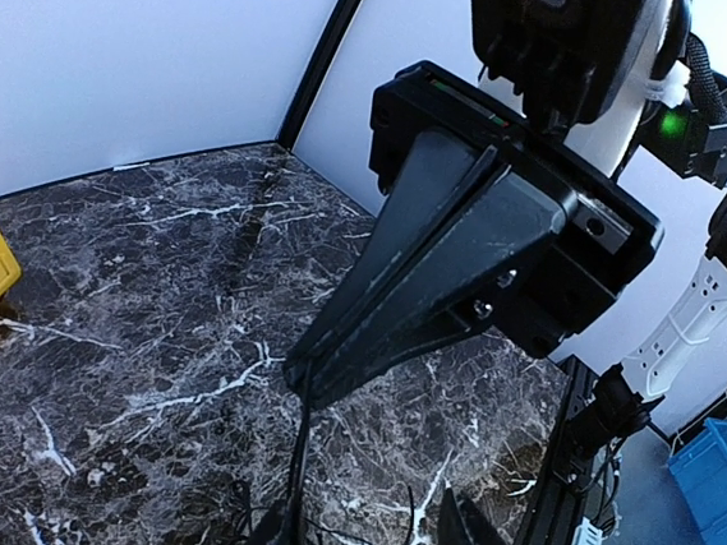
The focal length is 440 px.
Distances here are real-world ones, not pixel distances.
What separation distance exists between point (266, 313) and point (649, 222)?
435 millimetres

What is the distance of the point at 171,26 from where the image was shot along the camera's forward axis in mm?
507

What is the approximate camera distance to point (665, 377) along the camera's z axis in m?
0.42

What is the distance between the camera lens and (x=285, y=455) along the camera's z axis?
371 mm

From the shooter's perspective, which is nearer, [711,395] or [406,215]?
[406,215]

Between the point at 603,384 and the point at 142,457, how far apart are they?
1.738ft

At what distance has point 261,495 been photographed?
1.080 ft

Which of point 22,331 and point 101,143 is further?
point 101,143

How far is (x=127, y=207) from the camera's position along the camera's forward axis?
1.684 feet

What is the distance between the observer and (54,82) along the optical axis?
41.6 cm

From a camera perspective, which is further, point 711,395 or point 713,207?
point 711,395

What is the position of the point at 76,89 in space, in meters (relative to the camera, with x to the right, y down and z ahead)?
(-0.372, -0.240, 0.452)

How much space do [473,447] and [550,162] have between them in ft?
1.41

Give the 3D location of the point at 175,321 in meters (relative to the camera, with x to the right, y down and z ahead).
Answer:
(-0.195, 0.050, 0.425)

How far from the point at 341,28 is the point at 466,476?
2.592 feet

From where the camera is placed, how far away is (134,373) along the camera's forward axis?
0.36 metres

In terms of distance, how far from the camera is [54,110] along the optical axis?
0.44m

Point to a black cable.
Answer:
(303,461)
